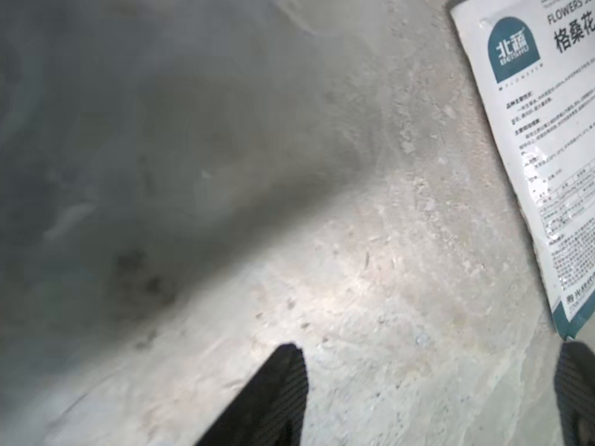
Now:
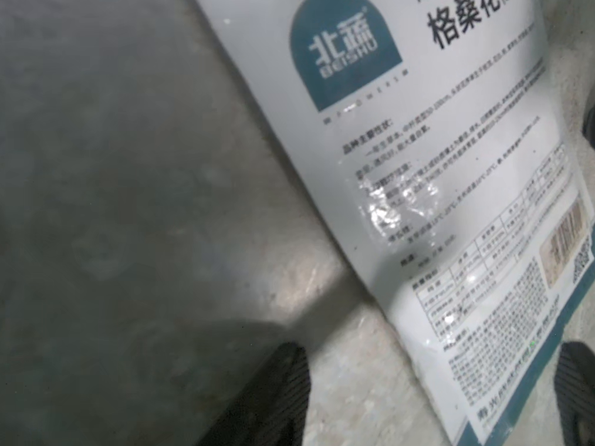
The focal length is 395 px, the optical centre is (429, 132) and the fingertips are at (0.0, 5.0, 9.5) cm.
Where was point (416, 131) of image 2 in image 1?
[545, 100]
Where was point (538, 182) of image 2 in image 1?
out of view
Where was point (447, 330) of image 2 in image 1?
[552, 231]
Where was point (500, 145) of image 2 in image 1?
[591, 116]
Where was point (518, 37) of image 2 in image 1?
out of view
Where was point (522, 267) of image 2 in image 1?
out of view
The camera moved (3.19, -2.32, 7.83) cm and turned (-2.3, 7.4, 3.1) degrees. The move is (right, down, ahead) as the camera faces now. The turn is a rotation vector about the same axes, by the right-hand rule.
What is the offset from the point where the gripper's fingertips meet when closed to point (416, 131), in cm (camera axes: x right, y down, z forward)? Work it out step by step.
In image 1: (545, 100)
Lens distortion: small
Corrected for the turn = (545, 100) rotated by (2.3, -7.4, -3.1) degrees = (489, 80)
Disparity in x = 489 − 416 = 73 px
Pixels from centre = 489 − 429 = 60 px
Depth = (focal length × move right − pixels from centre × move ahead) ÷ disparity = (395 × 3.19 − 60 × 7.83) ÷ 73 = (1260.05 − 469.8) ÷ 73 = 790.25 ÷ 73 = 10.8 cm
Right of the camera = (x − centre x) × depth ÷ focal length = (416 − 429) × 10.8 ÷ 395 = -0.4 cm
Down from the camera = (y − centre y) × depth ÷ focal length = (131 − 132) × 10.8 ÷ 395 = 0.0 cm
Offset = (right, down, depth) − fingertips = (-0.4, 0.0, 10.8) − (0.0, 5.0, 9.5) = (-0.4, -5.0, 1.3) cm
Between the fingers? no
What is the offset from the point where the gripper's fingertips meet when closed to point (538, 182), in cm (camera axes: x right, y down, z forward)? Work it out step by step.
In image 1: out of view, so can't triangulate
Estimated depth ≈ 15.5 cm
Right of the camera ≈ 4.3 cm
Down from the camera ≈ 1.8 cm
Offset = (right, down, depth) − fingertips = (4.3, 1.8, 15.5) − (0.0, 5.0, 9.5) = (4.3, -3.2, 6.0) cm
Between the fingers? no
